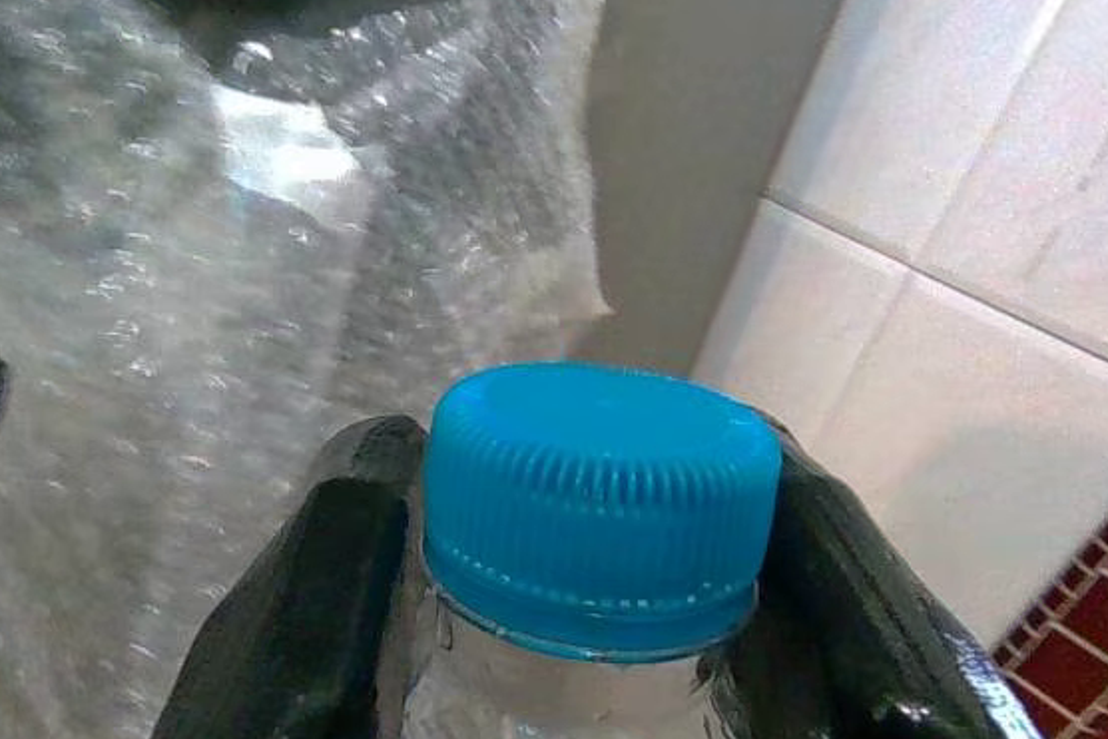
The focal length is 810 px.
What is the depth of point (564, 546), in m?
0.061
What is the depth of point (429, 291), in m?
0.243
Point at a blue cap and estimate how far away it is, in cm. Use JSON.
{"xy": [600, 498], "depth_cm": 6.0}
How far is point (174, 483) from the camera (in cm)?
17.4
